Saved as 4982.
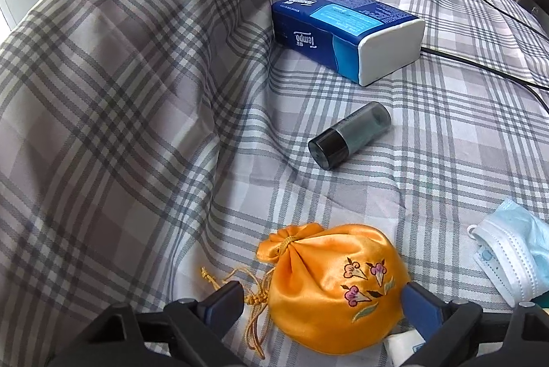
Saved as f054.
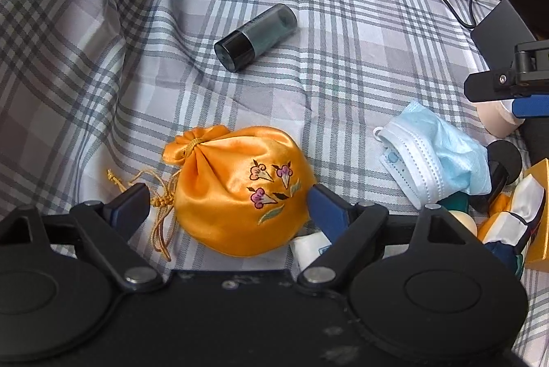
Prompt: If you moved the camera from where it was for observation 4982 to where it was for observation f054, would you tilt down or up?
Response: Down.

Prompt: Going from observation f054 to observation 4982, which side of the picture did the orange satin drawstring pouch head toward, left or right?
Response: Right.

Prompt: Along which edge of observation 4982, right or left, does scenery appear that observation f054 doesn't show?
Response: Left.

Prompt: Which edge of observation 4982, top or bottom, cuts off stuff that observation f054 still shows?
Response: Bottom.

